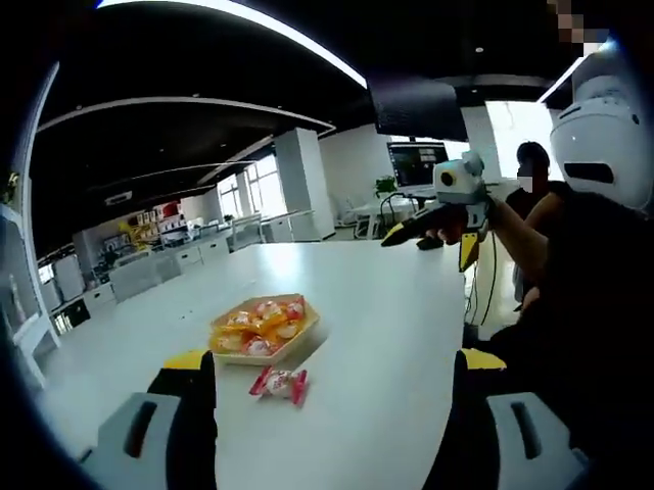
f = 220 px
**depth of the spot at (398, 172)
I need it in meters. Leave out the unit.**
0.892

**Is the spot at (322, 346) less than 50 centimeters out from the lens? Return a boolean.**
True

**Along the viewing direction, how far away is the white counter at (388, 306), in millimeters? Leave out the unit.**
379

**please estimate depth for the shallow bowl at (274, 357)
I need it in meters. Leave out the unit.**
0.252

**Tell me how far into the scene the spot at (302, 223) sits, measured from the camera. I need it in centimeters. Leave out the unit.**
402.0

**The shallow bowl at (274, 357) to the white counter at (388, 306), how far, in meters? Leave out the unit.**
0.223

